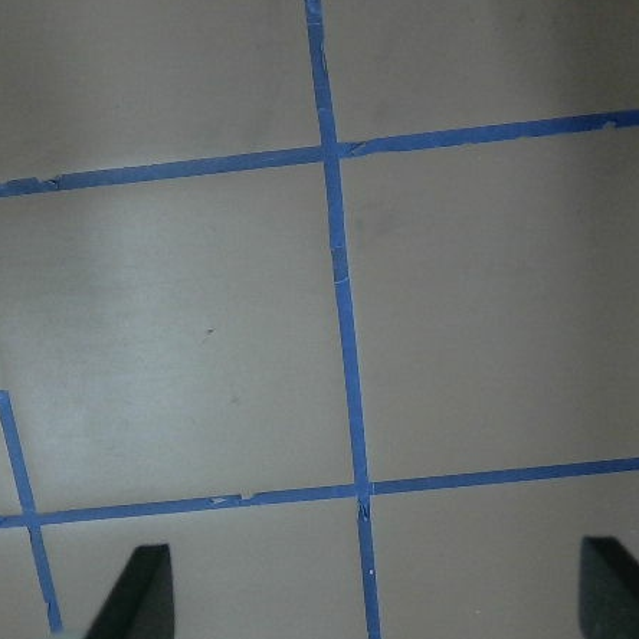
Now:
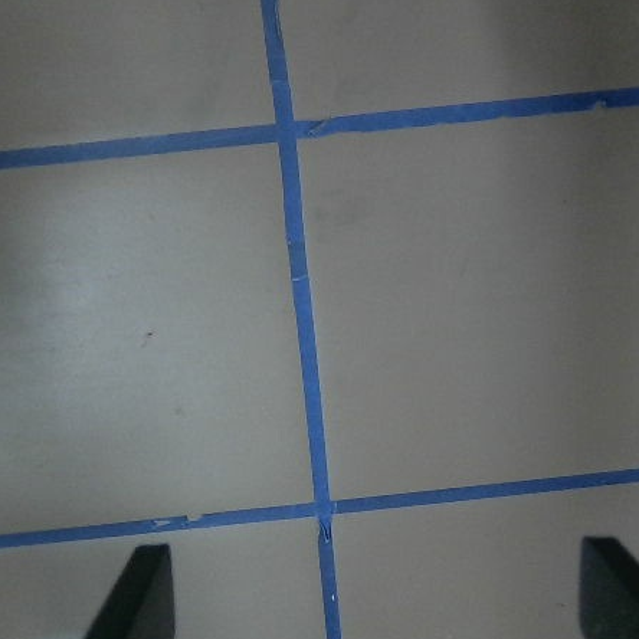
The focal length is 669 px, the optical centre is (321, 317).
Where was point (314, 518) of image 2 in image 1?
[354, 498]
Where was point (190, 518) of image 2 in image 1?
[243, 497]
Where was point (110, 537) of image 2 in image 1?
[171, 513]
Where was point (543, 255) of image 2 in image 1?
[560, 259]
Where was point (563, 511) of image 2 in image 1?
[583, 495]
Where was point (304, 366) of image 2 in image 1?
[345, 359]
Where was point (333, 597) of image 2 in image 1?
[371, 572]
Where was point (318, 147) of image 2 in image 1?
[359, 165]
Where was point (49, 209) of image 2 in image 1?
[126, 221]
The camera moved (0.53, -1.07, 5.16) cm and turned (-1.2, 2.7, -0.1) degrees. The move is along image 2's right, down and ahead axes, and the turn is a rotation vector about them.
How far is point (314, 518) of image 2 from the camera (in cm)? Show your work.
Same point in image 1: (354, 498)
Lens distortion: small
Corrected for the turn = (354, 498) rotated by (1.2, -2.7, 0.1) degrees = (322, 483)
Shift in y = 483 - 518 = -35 px
Pixels from centre = 483 - 317 = 166 px
Depth = (focal length · move down - pixels from centre · move ahead) / shift = (669 · (-1.07) - 166 · 5.16) / (-35) = (-715.83 - 856.56) / (-35) = -1572.39 / (-35) = 44.9 cm
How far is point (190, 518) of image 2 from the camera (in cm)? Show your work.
Same point in image 1: (243, 497)
Lens distortion: small
Corrected for the turn = (243, 497) rotated by (1.2, -2.7, 0.1) degrees = (211, 483)
Shift in y = 483 - 518 = -35 px
Pixels from centre = 483 - 317 = 166 px
Depth = (focal length · move down - pixels from centre · move ahead) / shift = (669 · (-1.07) - 166 · 5.16) / (-35) = (-715.83 - 856.56) / (-35) = -1572.39 / (-35) = 44.9 cm
